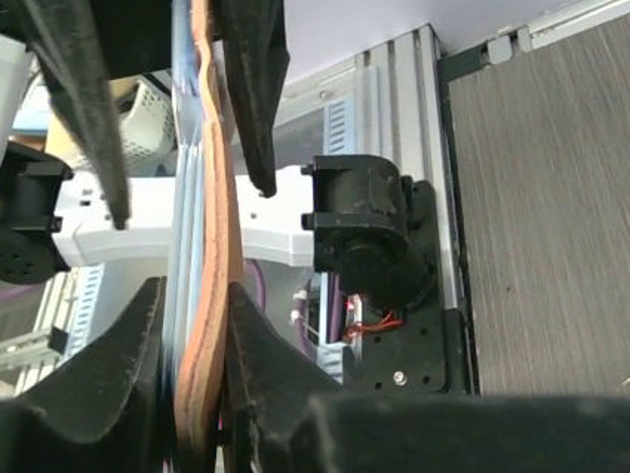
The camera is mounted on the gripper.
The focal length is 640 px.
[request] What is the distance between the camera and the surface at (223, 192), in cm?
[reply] Close to 11.7 centimeters.
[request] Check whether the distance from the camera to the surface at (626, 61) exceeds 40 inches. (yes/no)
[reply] no
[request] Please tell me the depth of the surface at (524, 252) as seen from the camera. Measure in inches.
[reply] Depth: 21.0 inches.
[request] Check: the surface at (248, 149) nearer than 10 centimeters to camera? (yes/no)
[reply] no
